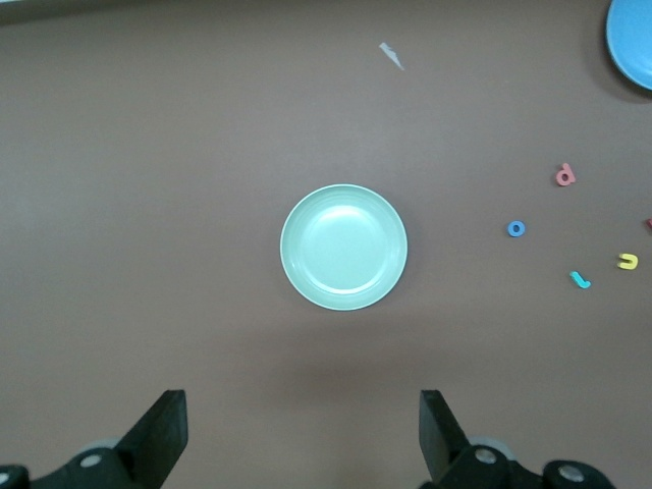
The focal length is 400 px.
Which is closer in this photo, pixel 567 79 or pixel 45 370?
pixel 567 79

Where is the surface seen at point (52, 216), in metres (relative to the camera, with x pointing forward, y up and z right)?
(0.670, 0.056, -0.474)

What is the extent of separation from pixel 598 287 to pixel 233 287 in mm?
585

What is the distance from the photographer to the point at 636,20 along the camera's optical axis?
1.903ft

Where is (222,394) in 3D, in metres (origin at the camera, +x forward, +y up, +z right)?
(0.670, -0.249, -0.182)

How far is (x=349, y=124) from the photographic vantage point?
62.7cm

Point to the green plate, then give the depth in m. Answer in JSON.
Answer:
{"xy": [344, 248], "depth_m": 0.633}

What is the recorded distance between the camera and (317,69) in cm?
62.4

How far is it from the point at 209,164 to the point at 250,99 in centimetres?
12.4

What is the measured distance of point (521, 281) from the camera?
0.62 metres

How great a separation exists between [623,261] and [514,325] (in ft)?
0.63

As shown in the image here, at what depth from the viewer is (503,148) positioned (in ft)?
2.01

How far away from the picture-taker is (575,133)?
23.81 inches

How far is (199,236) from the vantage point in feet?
2.15

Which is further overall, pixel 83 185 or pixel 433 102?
pixel 83 185

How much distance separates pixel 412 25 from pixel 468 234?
1.109ft

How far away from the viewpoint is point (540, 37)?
0.60 meters

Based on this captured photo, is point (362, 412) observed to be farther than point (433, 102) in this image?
Yes
